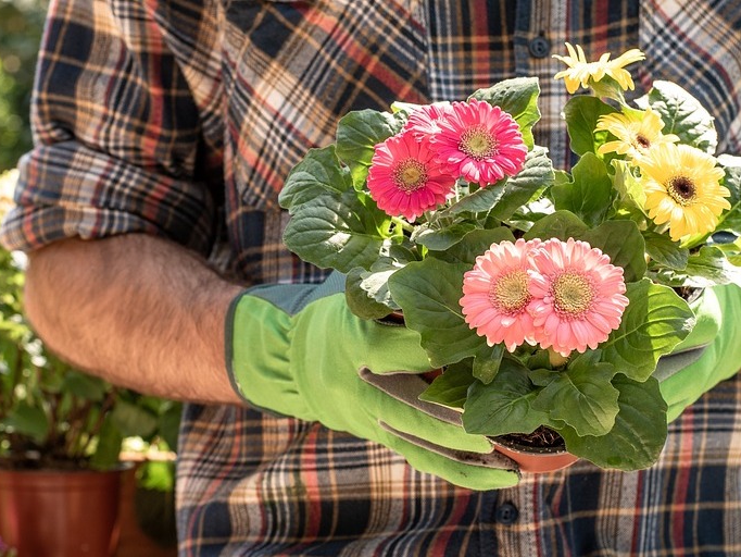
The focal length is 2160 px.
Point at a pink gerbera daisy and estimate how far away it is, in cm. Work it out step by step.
Location: (575, 296)
Endpoints: (568, 239), (580, 351)
Apparent span = sqrt((580 - 568)^2 + (351 - 239)^2) = 113 px
True span ≈ 6.1 cm
Distance from the camera = focal length * true span / apparent span = 2160 * 6.1 / 113 = 116.6 cm
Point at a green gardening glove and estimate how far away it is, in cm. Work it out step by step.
Location: (352, 379)
Endpoints: (233, 304), (516, 482)
Apparent span = sqrt((516 - 233)^2 + (482 - 304)^2) = 334 px
True span ≈ 22.0 cm
Distance from the camera = focal length * true span / apparent span = 2160 * 22.0 / 334 = 142.3 cm
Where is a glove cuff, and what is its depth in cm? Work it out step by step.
Location: (264, 349)
Endpoints: (255, 287), (272, 413)
Apparent span = sqrt((272 - 255)^2 + (413 - 287)^2) = 127 px
True span ≈ 8.8 cm
Distance from the camera = focal length * true span / apparent span = 2160 * 8.8 / 127 = 149.7 cm
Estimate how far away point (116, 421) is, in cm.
184.2
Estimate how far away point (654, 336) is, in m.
1.228
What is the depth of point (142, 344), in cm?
160.5
